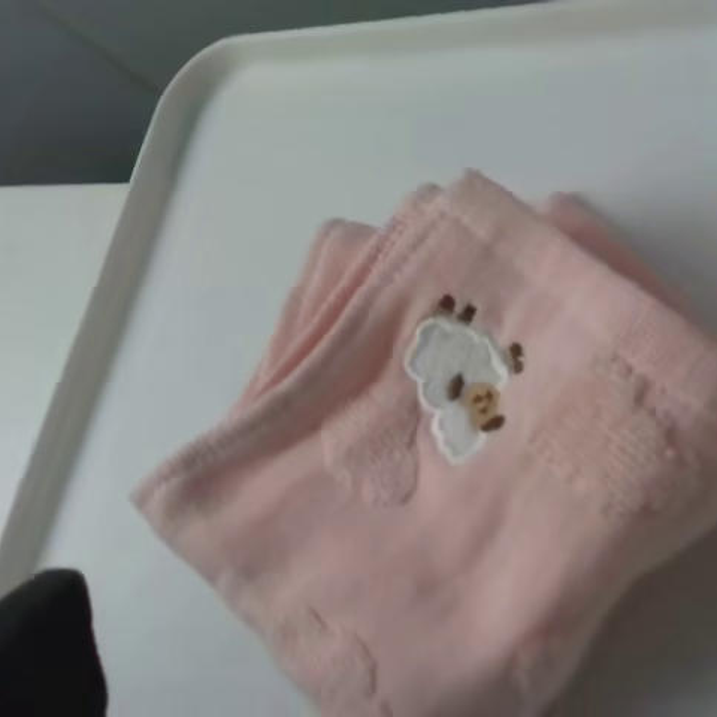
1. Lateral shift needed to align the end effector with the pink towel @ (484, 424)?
right 1.2 centimetres
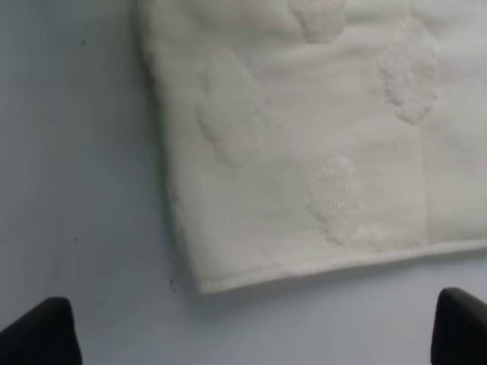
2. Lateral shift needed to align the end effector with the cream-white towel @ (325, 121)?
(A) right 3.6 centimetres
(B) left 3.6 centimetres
A
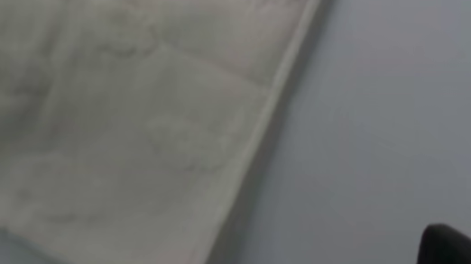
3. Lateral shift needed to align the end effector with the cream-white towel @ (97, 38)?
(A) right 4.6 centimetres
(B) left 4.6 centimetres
B
